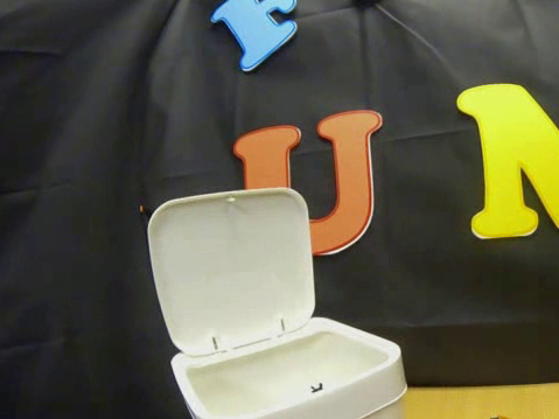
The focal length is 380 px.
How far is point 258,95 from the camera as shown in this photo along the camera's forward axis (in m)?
0.76

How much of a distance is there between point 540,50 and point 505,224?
14.52 inches

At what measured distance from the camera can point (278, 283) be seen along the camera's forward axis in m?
0.43

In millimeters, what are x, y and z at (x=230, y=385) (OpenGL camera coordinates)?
(-71, -225, -392)

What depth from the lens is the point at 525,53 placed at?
0.50 meters

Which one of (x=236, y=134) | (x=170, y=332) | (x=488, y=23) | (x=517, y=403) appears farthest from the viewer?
(x=236, y=134)

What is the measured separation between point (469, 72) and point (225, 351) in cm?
60.8

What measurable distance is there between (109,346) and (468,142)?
2.881 feet

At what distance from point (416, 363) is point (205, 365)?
0.41 metres

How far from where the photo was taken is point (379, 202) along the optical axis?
615mm

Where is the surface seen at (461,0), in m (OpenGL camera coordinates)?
(0.291, 0.478, -0.555)

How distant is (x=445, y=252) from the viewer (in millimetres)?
552

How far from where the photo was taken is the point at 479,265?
1.711 ft

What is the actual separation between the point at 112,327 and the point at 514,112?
0.94 meters

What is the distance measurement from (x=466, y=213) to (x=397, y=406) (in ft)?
1.26

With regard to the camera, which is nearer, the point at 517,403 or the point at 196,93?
the point at 517,403

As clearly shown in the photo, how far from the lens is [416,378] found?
59.4cm

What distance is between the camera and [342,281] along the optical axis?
2.118ft

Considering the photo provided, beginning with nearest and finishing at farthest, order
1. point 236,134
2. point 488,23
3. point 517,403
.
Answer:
point 517,403, point 488,23, point 236,134

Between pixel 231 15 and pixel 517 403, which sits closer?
pixel 517 403

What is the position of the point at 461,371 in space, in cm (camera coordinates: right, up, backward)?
(31.5, -33.2, -55.0)

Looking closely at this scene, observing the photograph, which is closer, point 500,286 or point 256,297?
point 256,297

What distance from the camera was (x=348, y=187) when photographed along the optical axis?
0.65m
